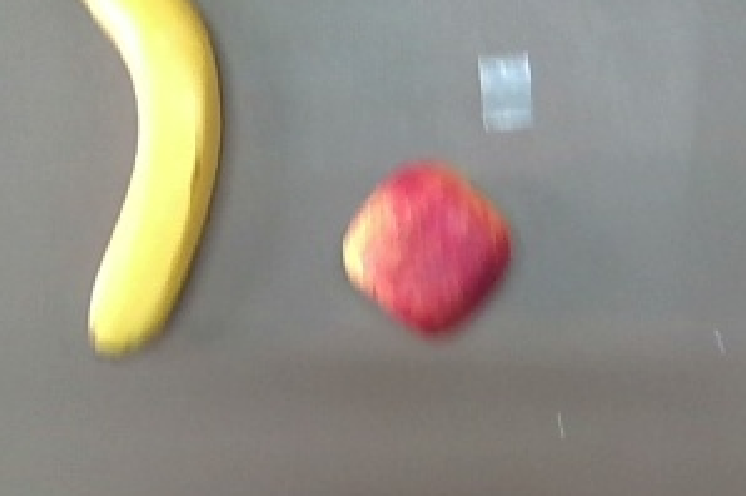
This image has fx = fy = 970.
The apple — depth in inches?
16.8 in
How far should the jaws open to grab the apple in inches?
2.8 in
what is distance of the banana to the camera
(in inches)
17.3 in
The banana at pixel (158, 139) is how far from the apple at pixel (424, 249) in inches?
5.2 in
